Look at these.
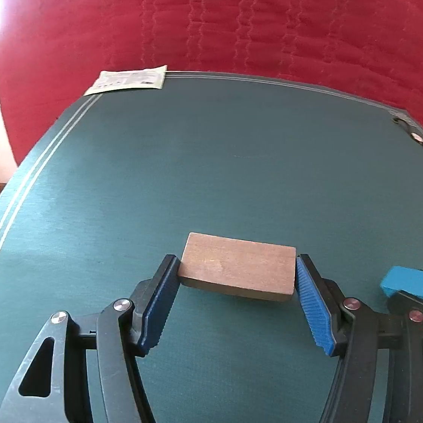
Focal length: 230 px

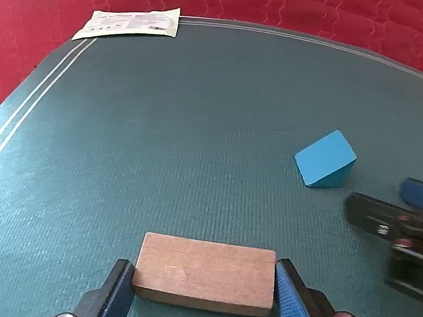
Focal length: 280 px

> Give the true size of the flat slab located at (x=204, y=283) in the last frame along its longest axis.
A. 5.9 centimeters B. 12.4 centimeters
A.
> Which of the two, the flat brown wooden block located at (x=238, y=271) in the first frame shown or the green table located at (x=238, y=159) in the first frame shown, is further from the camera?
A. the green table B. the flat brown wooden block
A.
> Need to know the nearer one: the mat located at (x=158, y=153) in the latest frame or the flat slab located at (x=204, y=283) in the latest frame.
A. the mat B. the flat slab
B.
